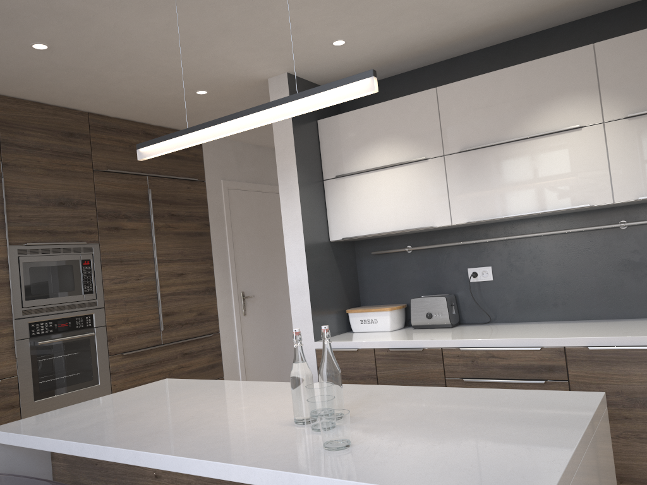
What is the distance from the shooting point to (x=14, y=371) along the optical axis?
10.5 ft

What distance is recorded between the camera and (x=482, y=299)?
3398mm

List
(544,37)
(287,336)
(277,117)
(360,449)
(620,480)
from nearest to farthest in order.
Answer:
(360,449)
(277,117)
(620,480)
(544,37)
(287,336)

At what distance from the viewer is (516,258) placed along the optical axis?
328 centimetres

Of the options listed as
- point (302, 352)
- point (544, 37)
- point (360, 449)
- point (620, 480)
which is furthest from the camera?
point (544, 37)

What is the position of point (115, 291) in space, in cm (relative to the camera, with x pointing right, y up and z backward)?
(-142, -33, -381)

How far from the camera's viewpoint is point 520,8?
113 inches

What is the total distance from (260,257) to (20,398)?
2365 millimetres

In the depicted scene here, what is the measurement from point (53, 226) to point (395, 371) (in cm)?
227

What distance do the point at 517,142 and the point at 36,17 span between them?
93.8 inches

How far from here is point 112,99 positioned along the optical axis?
360 cm

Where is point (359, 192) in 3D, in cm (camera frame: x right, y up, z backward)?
(22, 31, -349)

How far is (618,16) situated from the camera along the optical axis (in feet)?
9.75

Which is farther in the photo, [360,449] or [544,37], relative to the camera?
[544,37]

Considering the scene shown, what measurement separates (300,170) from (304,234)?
15.7 inches

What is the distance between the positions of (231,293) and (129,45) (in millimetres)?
2416

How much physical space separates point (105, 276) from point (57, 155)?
33.1 inches

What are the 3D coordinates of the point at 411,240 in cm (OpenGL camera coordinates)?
(57, 1, -365)

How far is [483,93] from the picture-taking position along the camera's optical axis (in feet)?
10.0

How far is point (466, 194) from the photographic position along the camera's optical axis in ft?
10.2

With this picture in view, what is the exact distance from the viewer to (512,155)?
2.98 m

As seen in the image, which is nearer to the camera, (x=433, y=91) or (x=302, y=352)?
(x=302, y=352)

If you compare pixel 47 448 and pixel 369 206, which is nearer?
pixel 47 448
